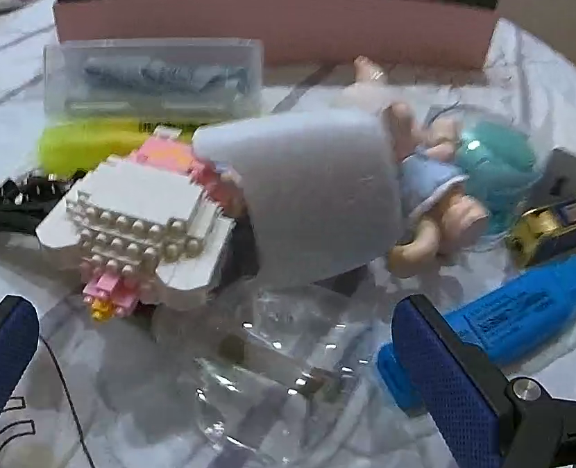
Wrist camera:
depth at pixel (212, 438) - 103 millimetres
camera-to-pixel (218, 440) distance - 103 millimetres
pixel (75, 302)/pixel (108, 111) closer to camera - pixel (75, 302)
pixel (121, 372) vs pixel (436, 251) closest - pixel (121, 372)
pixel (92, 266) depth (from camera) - 88 millimetres
